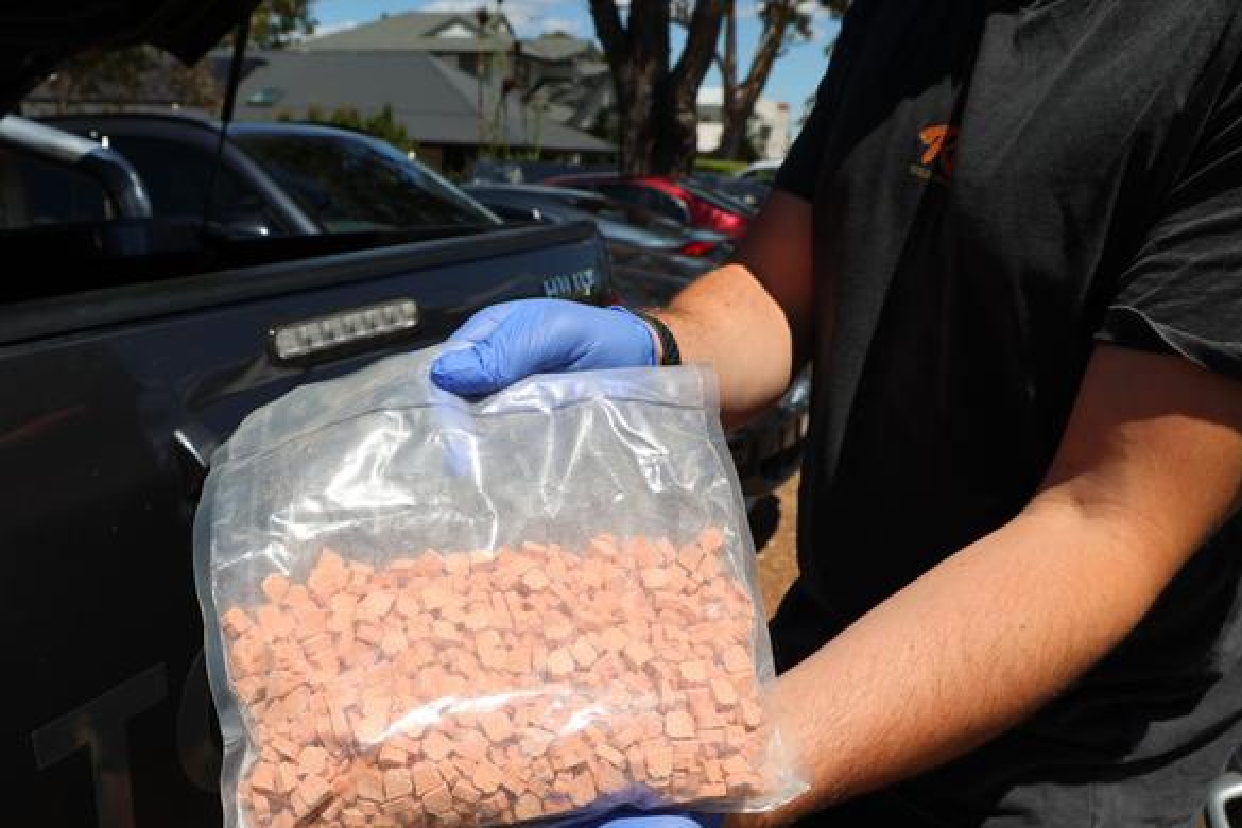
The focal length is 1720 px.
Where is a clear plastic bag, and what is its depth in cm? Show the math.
Location: (480, 610)
Endpoints: (209, 631), (756, 589)
Size in pixels = √((756 − 209)² + (631 − 589)²) = 549 px
Real size ≈ 27.9 cm
Depth = focal length × real size ÷ size in pixels = 1720 × 27.9 ÷ 549 = 87.4 cm
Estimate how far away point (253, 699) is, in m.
0.862
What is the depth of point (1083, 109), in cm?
88.6
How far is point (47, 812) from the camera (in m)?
0.891
